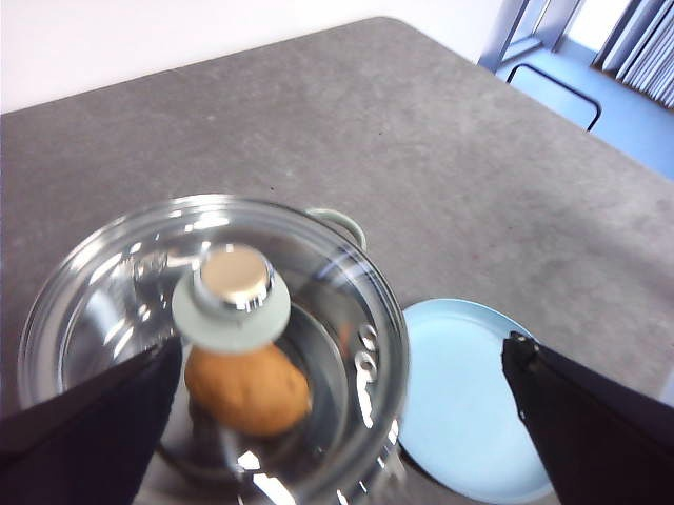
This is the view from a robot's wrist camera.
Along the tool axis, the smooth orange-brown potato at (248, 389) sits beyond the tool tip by 160 millimeters.
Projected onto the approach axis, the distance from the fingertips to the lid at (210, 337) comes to 131 millimeters.
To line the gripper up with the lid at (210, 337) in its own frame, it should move 79 millimeters to the left and 73 millimeters down.
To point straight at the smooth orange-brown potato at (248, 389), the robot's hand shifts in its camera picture down.
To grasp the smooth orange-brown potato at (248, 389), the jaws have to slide left.
